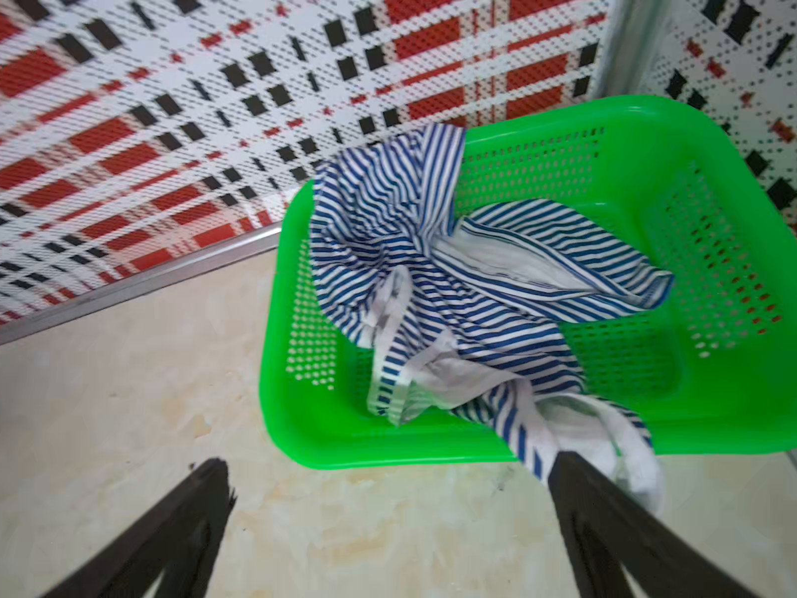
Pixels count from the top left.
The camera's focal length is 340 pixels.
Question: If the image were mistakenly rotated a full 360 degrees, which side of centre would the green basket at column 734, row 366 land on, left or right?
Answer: Right

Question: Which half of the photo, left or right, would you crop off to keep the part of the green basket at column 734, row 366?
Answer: Left

